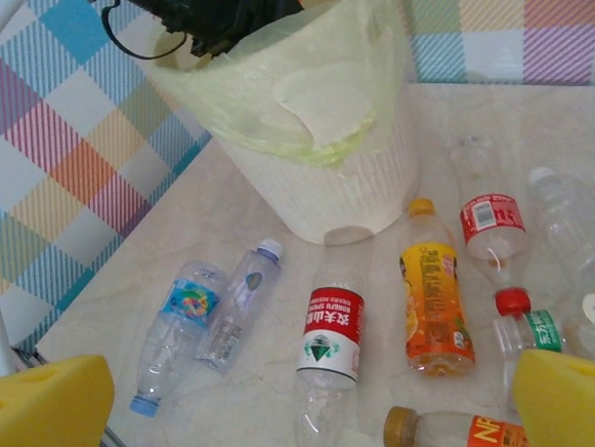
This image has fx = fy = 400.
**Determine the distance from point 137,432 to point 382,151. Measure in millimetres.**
approximately 454 millimetres

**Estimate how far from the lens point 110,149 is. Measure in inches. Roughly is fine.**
approximately 30 inches

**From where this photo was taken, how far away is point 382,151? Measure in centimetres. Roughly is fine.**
approximately 44 centimetres

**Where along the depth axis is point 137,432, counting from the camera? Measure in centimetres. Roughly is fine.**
approximately 50 centimetres

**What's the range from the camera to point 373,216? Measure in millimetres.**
approximately 511 millimetres

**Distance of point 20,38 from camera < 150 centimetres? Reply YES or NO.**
YES

